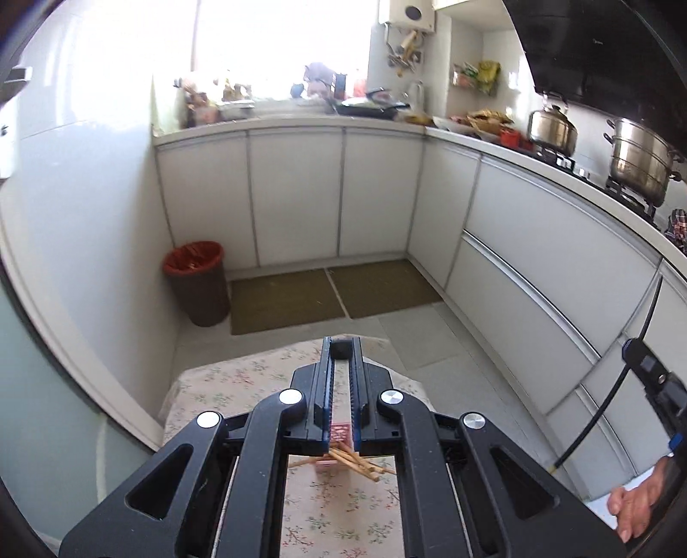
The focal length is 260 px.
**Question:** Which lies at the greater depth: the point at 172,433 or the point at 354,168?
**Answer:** point at 354,168

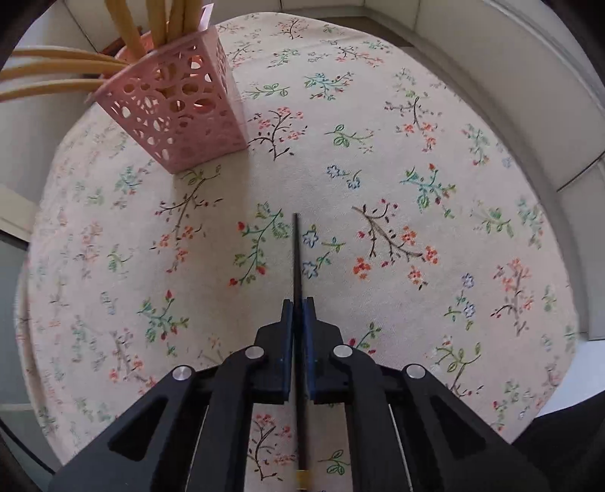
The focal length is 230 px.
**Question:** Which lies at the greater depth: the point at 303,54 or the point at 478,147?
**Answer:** point at 303,54

